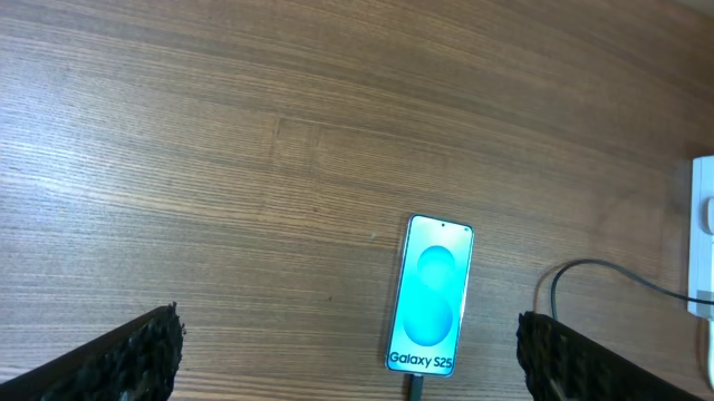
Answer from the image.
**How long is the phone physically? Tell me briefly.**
Looks like 14.5 cm.

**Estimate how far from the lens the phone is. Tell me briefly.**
That's 35.1 cm.

